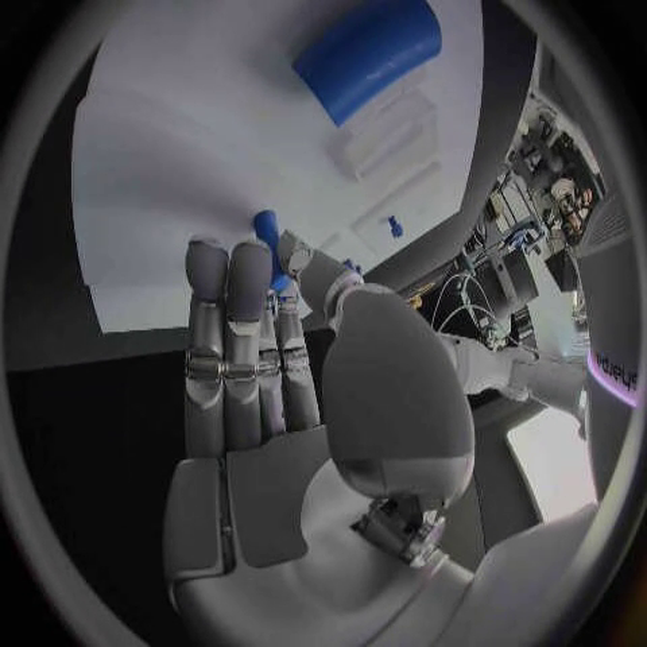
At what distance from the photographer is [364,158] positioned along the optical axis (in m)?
0.114

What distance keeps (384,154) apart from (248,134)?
4.04 inches

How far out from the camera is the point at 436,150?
11.4 cm

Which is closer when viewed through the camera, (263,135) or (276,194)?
(263,135)

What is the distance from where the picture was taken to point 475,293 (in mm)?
1014

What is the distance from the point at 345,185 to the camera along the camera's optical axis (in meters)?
0.133

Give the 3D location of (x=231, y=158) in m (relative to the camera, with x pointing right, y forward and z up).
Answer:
(-0.048, 0.077, 0.072)

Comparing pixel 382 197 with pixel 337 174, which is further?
pixel 382 197

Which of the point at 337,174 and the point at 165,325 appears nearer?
the point at 337,174

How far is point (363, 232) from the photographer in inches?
8.14

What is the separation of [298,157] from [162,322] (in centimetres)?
21.9

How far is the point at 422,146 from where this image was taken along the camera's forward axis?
110mm

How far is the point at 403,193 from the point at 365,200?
0.149 ft

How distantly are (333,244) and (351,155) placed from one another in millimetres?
102

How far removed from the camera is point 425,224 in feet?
0.796

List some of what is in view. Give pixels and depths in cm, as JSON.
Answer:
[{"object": "small blue peg", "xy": [266, 233], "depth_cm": 11.0}]

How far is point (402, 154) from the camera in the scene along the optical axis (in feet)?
0.383

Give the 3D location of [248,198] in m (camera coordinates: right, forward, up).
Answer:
(-0.047, 0.106, 0.067)
